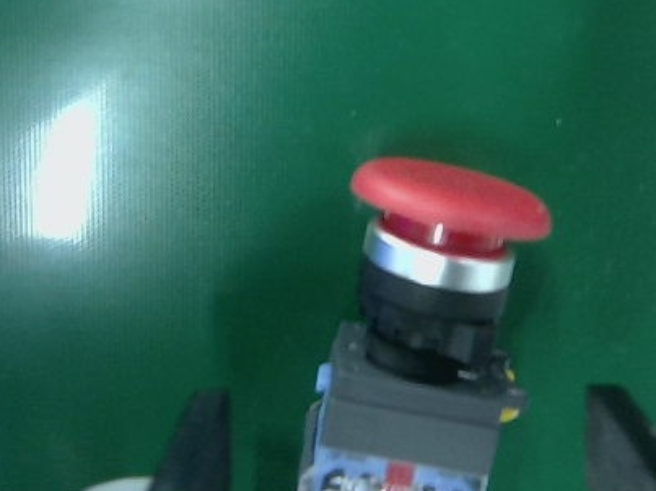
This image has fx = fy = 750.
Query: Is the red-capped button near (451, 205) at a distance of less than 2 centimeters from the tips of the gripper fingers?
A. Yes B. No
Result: B.
